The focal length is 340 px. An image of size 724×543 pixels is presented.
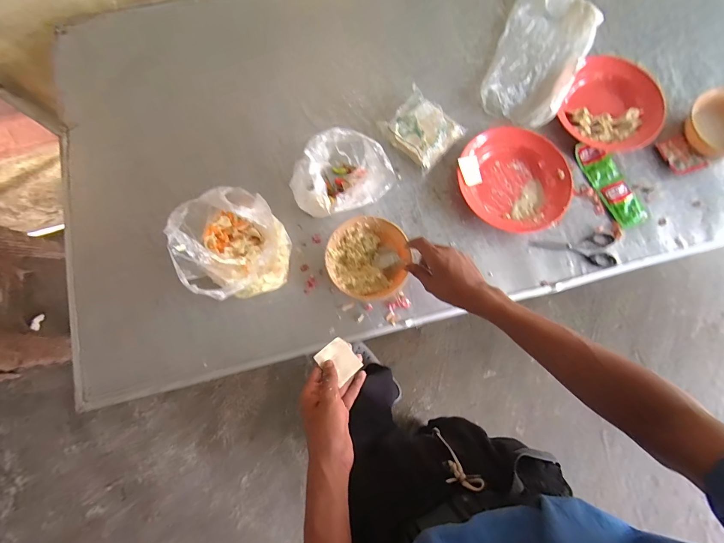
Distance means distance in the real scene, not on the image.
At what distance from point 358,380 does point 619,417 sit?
1.000ft

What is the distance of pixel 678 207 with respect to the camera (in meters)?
0.657

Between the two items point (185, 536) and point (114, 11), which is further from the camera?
point (185, 536)

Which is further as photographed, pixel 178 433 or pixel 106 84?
pixel 178 433

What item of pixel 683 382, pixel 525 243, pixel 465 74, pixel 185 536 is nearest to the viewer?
pixel 525 243

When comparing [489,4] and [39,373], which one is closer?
[489,4]

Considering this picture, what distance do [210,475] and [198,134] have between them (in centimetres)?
115.2

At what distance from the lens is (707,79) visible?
71.8 centimetres

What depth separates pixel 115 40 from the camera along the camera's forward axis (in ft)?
2.338

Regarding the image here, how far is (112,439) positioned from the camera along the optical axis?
1.222 metres

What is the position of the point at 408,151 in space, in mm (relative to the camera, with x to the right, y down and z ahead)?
(89, -230, 655)

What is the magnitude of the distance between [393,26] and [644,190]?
61.0 cm

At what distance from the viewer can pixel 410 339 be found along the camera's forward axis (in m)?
1.309

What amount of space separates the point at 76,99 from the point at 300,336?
0.641 m

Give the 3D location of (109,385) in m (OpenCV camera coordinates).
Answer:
(-0.412, 0.185, 0.558)

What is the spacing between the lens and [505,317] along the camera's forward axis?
454 mm

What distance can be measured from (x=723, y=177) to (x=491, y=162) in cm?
45.1

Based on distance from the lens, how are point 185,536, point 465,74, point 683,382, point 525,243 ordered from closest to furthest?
point 525,243, point 465,74, point 185,536, point 683,382

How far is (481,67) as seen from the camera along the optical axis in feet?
2.351

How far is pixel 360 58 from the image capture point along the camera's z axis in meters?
0.712

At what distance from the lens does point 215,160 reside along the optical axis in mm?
658

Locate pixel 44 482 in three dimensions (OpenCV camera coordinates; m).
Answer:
(-1.107, 0.735, 1.194)

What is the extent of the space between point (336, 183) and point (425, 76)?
12.29 inches
